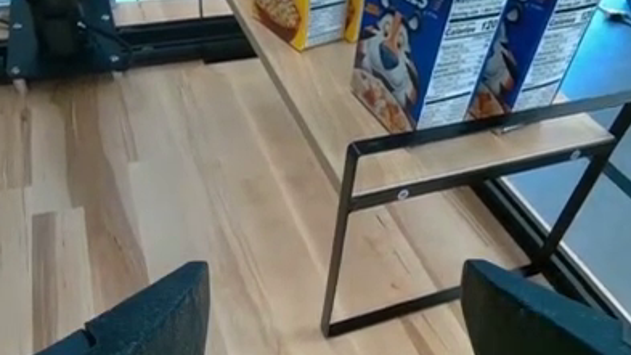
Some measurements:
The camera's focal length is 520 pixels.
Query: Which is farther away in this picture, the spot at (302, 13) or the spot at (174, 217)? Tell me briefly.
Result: Probably the spot at (174, 217).
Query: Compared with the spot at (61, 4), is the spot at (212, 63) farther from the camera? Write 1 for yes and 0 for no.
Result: 1
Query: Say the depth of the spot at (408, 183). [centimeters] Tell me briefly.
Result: Looks like 30.6 centimetres.
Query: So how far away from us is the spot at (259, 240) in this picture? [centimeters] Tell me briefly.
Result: Close to 45.6 centimetres.
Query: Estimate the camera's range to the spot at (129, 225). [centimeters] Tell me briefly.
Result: Estimated at 45.3 centimetres.
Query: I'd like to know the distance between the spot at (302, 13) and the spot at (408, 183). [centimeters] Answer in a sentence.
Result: I'd say 16.0 centimetres.
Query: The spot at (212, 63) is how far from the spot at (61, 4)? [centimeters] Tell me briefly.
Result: Roughly 18.5 centimetres.
